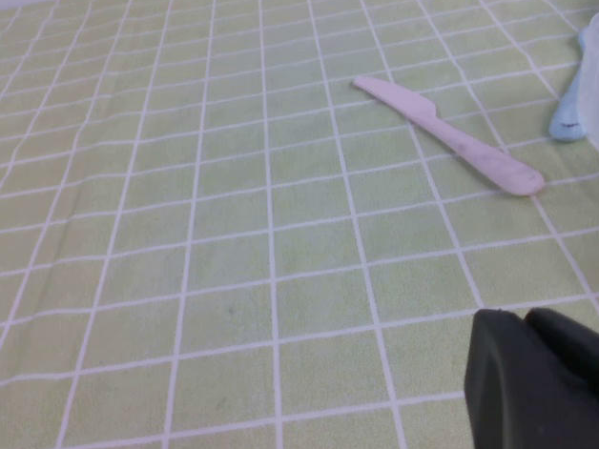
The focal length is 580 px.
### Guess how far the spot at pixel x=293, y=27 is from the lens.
~49.4 centimetres

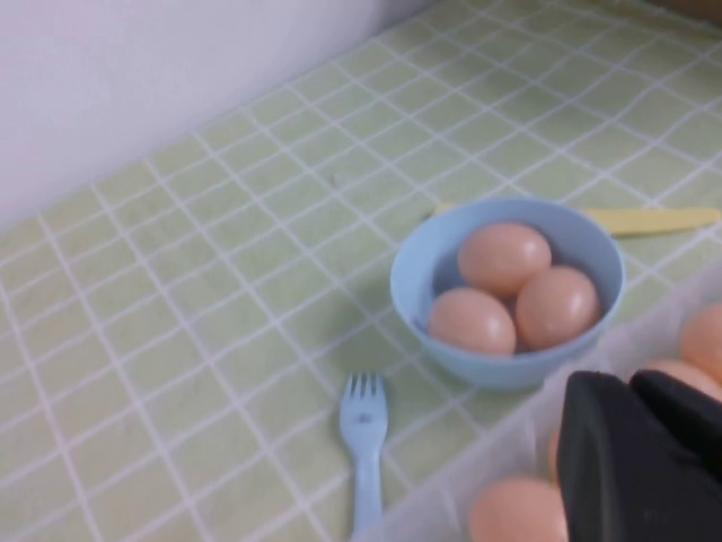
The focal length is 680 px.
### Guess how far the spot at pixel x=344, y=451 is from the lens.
~35.3 centimetres

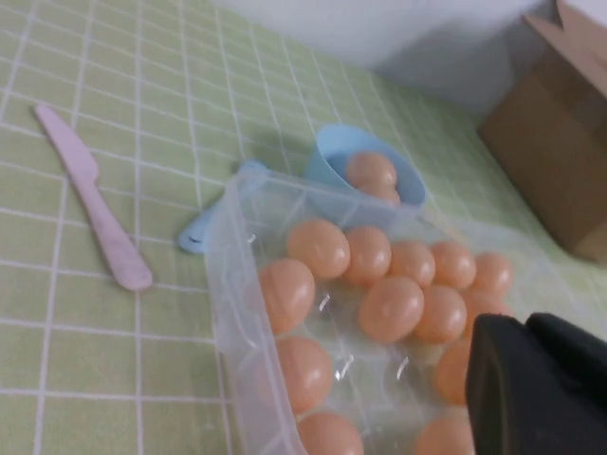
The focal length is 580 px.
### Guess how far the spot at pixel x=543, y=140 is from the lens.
~69.9 centimetres

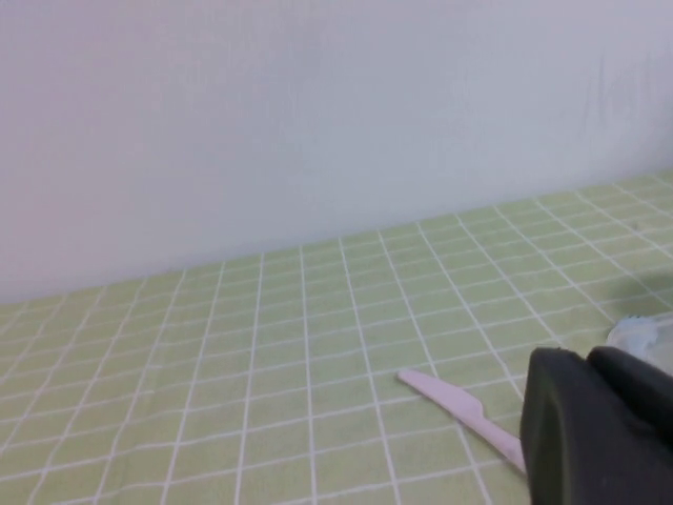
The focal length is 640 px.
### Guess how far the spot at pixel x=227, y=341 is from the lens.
~54.9 centimetres

